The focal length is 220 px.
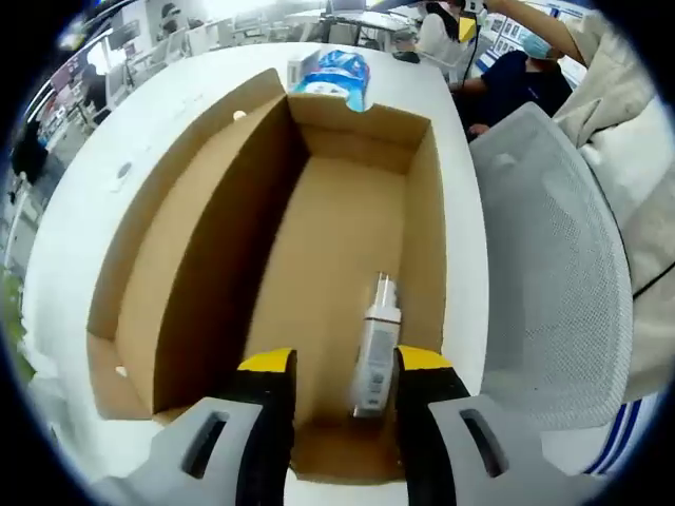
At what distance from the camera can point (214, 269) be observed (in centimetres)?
13.9

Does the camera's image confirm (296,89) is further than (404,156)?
Yes

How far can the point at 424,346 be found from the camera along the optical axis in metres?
0.12

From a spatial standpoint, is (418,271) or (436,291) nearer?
(436,291)

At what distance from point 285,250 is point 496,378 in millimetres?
268

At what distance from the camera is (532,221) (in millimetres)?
222

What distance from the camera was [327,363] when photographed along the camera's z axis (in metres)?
0.17

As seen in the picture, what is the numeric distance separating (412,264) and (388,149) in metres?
0.14

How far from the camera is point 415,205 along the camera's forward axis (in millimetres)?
203

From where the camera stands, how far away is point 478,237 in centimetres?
24.1

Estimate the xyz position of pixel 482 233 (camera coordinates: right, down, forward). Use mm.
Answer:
(173, -22, 244)

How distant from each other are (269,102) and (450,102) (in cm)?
42.9

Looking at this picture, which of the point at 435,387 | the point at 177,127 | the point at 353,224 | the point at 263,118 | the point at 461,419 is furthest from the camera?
the point at 177,127

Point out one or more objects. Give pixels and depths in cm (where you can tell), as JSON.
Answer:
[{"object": "grey mesh chair", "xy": [548, 264]}, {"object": "cardboard shoe box", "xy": [212, 242], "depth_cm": 13.4}]

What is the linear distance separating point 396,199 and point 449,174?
110 millimetres

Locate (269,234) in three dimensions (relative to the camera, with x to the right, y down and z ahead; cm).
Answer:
(-7.4, -1.6, 20.8)

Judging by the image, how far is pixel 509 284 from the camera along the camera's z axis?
230 mm

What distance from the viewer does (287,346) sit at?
0.17 meters
